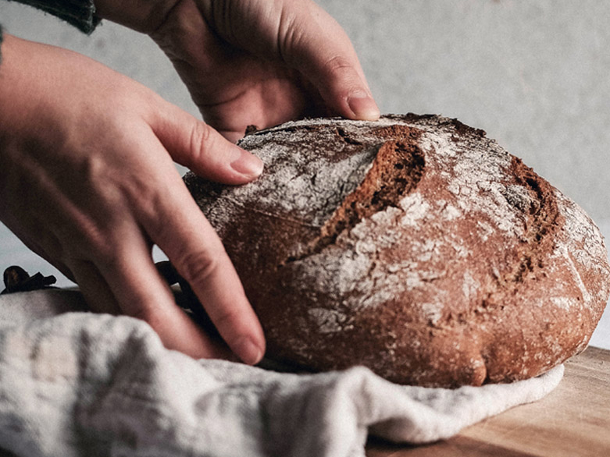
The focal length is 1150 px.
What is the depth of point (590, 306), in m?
0.56
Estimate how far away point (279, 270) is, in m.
0.52
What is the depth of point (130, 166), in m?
0.51
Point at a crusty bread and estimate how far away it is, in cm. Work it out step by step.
Location: (409, 252)
Edges: (195, 198), (604, 300)
Apparent size = sqrt((604 - 195)**2 + (300 - 198)**2) = 422 px
Actual size ~ 19.5 cm
Depth = focal length * actual size / apparent size = 1150 * 19.5 / 422 = 53.1 cm
